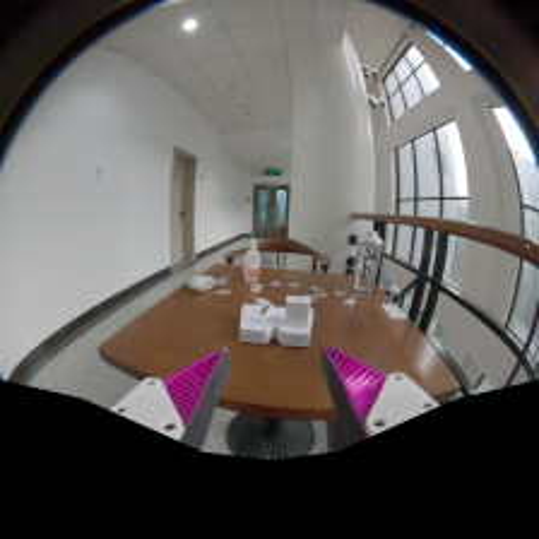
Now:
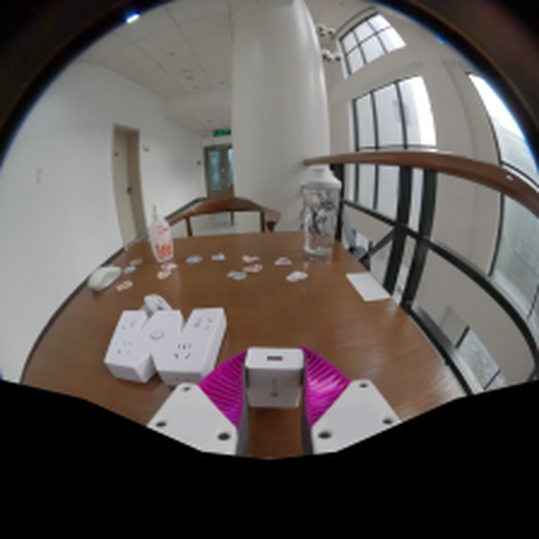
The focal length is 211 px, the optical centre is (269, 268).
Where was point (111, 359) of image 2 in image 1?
[246, 326]
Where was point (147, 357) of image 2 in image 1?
[273, 327]
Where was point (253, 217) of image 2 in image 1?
[306, 260]
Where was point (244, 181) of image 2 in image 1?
[298, 226]
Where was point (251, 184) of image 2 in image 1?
[305, 229]
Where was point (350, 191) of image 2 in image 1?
[389, 244]
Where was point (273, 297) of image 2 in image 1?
[336, 311]
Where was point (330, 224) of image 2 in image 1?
[373, 271]
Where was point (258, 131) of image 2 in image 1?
[315, 183]
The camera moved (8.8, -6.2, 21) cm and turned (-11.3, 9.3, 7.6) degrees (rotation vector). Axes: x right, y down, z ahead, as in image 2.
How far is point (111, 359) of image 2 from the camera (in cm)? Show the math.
Same point in image 1: (246, 326)
Lens distortion: too large to triangulate
Depth by eye ≈ 17.3 cm
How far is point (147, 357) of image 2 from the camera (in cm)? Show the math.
Same point in image 1: (273, 327)
Lens distortion: too large to triangulate
Depth by eye ≈ 19.0 cm
